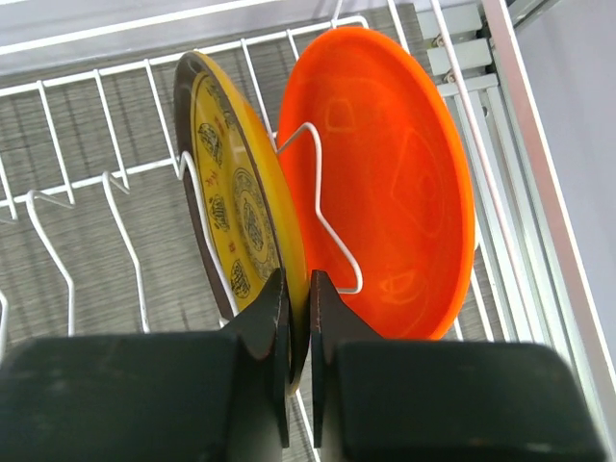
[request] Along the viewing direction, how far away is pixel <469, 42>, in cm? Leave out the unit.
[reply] 30.4
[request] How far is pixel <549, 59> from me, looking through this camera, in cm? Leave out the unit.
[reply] 29.2
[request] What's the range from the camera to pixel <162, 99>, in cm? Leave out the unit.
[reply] 24.3
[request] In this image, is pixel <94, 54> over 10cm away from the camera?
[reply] yep
